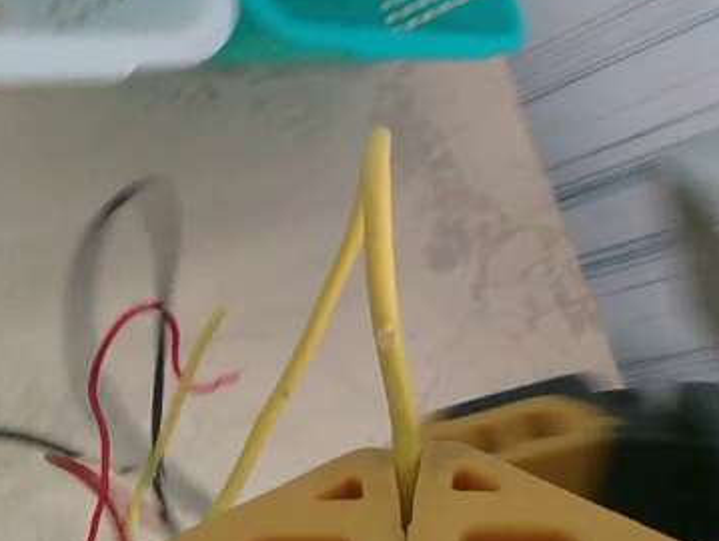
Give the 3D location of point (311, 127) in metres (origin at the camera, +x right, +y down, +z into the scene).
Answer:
(-0.031, -0.093, 0.499)

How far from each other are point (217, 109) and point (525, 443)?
0.327 m

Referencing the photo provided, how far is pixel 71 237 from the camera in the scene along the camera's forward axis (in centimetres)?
36.4

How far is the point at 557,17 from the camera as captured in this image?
0.747m

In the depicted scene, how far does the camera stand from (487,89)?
2.225 ft

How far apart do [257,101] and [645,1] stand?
0.422 metres

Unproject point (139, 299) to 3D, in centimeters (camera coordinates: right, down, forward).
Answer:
(-10.5, 1.3, 38.2)

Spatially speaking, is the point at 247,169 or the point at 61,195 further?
the point at 247,169

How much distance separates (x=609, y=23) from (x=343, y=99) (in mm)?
333

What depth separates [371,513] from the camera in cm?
7.7

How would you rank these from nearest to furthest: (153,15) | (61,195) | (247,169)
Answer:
(153,15) < (61,195) < (247,169)

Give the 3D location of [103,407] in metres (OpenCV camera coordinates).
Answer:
(-0.113, 0.060, 0.357)

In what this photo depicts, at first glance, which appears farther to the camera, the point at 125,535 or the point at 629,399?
the point at 125,535

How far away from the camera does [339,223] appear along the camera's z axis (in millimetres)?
497

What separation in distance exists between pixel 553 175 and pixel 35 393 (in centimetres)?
58.1

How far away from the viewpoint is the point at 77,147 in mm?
377

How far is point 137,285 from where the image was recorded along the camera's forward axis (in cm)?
38.4

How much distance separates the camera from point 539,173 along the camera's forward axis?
2.331 feet

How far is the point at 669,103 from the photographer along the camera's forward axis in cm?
70.1

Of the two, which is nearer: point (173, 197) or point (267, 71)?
point (173, 197)

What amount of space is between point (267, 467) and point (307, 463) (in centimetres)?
2.8

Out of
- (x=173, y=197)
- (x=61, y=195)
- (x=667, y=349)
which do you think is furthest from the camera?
(x=667, y=349)

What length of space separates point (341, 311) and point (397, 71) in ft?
0.687
